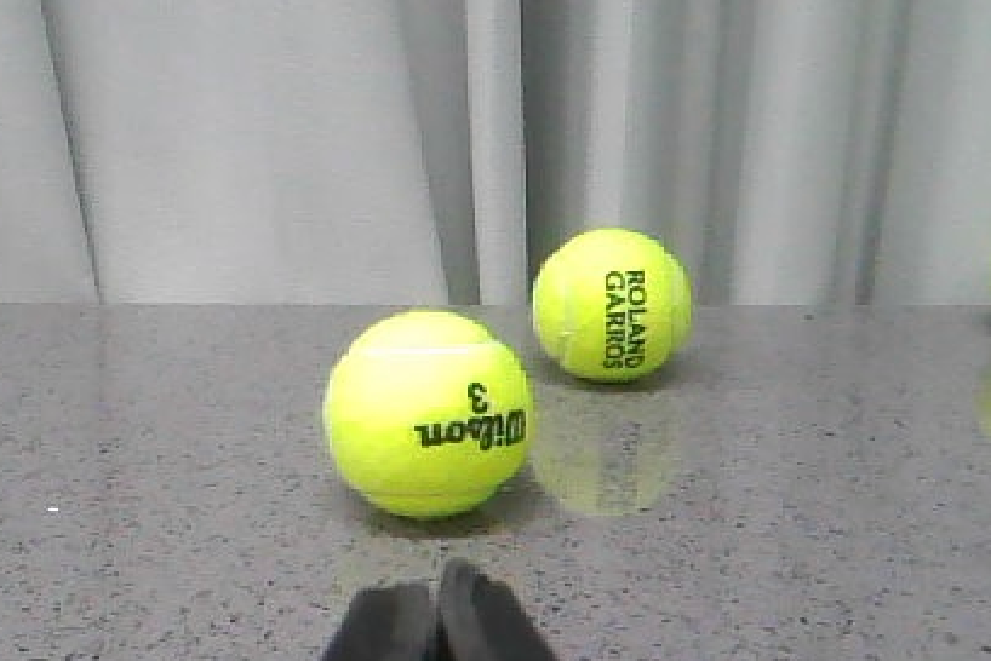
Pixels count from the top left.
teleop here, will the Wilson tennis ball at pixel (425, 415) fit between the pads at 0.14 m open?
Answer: Yes
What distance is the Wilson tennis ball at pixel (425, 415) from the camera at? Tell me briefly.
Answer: From the lens, the Wilson tennis ball at pixel (425, 415) is about 0.361 m away.
